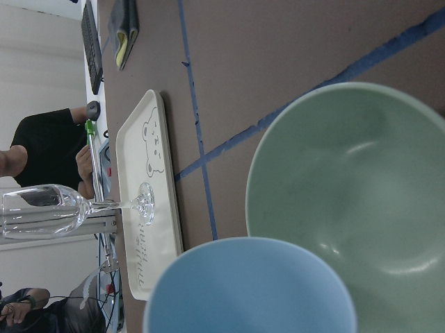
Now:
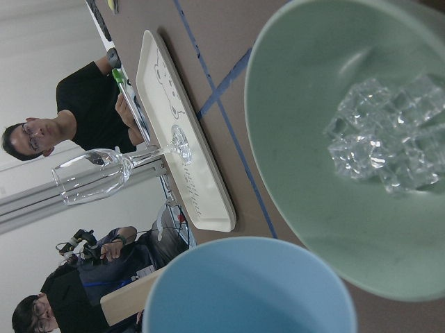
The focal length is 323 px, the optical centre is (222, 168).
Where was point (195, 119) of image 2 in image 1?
[171, 180]
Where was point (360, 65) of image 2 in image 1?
[358, 155]
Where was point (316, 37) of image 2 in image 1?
[331, 120]
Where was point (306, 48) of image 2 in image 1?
[319, 128]
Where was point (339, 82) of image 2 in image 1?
[336, 167]
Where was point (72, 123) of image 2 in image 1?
[22, 160]
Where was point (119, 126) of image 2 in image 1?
[72, 176]
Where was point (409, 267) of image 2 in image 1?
out of view
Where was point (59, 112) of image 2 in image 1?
[13, 146]
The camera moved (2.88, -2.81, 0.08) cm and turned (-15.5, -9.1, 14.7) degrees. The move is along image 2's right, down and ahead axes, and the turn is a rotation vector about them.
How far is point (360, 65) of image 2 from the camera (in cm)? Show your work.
Same point in image 1: (358, 155)
Lens distortion: small
Corrected for the turn = (358, 155) rotated by (15.5, 9.1, -14.7) degrees = (414, 12)
Shift in x = 414 - 360 = 54 px
Pixels from centre = 414 - 222 = 192 px
Depth = (focal length * move right - pixels from centre * move ahead) / shift = (323 * 2.88 - 192 * 0.08) / 54 = (930.24 - 15.36) / 54 = 914.88 / 54 = 16.9 cm
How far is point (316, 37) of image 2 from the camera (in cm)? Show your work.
Same point in image 1: (331, 120)
Lens distortion: small
Corrected for the turn = (331, 120) rotated by (15.5, 9.1, -14.7) degrees = (375, -21)
Shift in x = 375 - 316 = 59 px
Pixels from centre = 375 - 222 = 153 px
Depth = (focal length * move right - pixels from centre * move ahead) / shift = (323 * 2.88 - 153 * 0.08) / 59 = (930.24 - 12.24) / 59 = 918 / 59 = 15.6 cm
